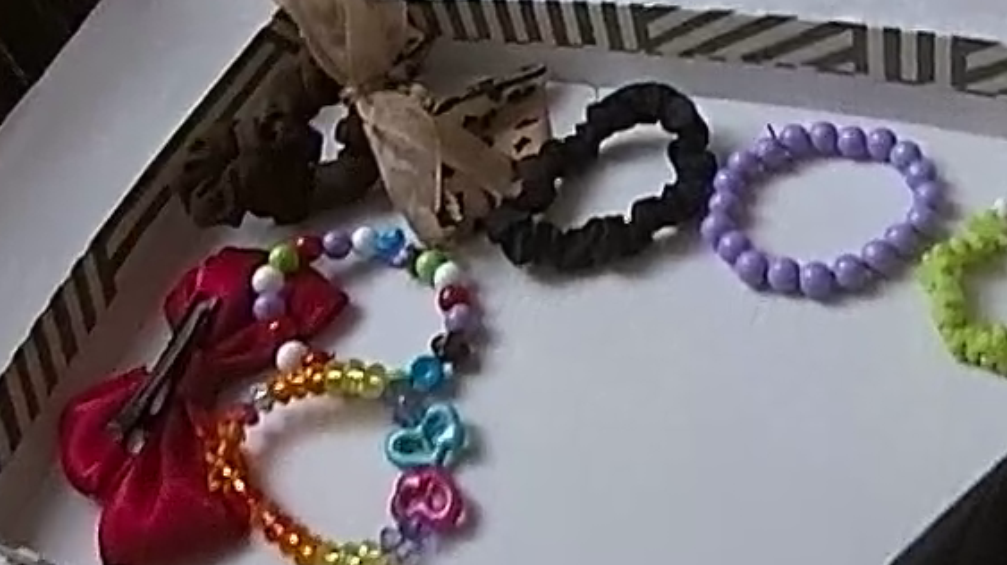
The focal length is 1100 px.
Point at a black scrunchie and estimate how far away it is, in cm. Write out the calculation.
Position in the image: (526, 233)
Opposite edges: (496, 242), (707, 130)
Size in pixels = sqrt((707 - 496)^2 + (242 - 130)^2) = 239 px
Physical size: about 7.3 cm
Depth = focal length * physical size / size in pixels = 1100 * 7.3 / 239 = 33.6 cm
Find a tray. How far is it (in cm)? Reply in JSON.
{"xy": [694, 465], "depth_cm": 27.6}
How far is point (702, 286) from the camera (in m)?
0.307
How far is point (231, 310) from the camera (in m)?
0.315
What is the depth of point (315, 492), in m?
0.291
